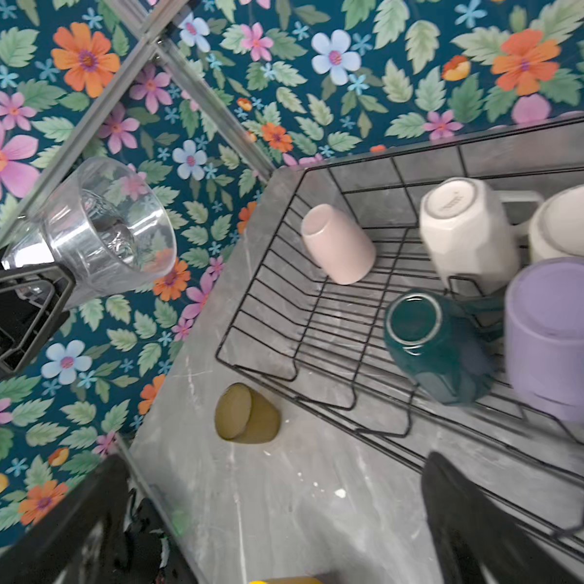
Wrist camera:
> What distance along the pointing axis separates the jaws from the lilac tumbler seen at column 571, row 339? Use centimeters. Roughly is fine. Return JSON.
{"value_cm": 11}
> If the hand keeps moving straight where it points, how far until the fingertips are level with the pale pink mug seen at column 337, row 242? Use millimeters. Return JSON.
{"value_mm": 364}
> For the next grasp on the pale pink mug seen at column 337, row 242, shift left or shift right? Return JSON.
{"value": "right"}
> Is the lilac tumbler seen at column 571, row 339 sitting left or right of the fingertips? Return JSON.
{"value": "right"}
